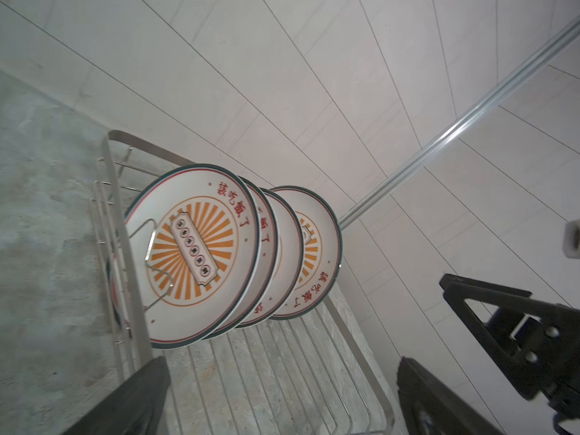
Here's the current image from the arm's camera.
lateral correction for the white plate at pixel (319, 227): right
fingertip plane to the white plate at pixel (319, 227): 279 millimeters
wrist cam up-down from the gripper's centerline to the dish rack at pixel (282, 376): 281 millimeters down
the dish rack lateral offset from the gripper axis: 5 millimeters right
approach-axis distance from the gripper tips to the dish rack: 190 millimeters
